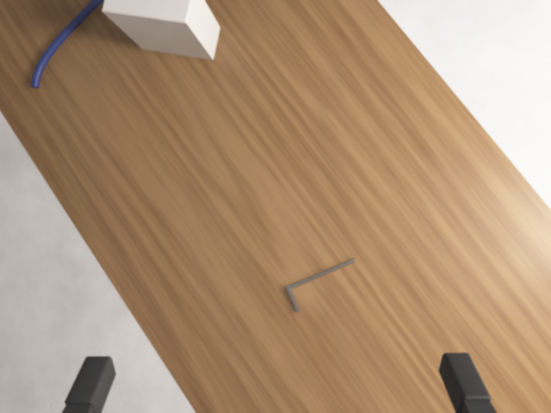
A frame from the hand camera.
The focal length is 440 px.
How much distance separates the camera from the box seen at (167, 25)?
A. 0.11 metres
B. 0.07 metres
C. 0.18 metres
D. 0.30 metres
D.

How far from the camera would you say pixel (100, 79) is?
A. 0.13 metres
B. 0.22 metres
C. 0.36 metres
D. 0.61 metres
C.

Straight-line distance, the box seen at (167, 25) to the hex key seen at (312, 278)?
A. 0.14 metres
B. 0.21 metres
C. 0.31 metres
B.

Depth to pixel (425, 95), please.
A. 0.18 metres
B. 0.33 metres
B.

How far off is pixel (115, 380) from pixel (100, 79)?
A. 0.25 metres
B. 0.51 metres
A.

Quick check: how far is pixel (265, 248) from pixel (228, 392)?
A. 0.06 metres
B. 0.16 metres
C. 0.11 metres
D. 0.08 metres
C.

